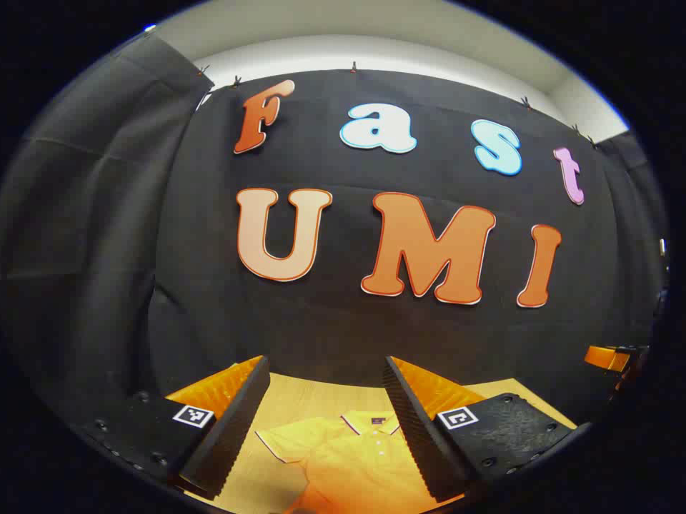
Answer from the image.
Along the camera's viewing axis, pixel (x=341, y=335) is 65.6 cm out.
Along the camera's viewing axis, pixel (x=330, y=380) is 67.1 cm out.
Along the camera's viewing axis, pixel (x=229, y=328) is 71.0 cm out.
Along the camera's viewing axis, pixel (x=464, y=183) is 57.5 cm out.
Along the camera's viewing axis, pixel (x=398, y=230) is 60.3 cm out.
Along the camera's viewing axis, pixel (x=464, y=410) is 6.6 cm out.
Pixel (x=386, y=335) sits 63.7 cm from the camera.
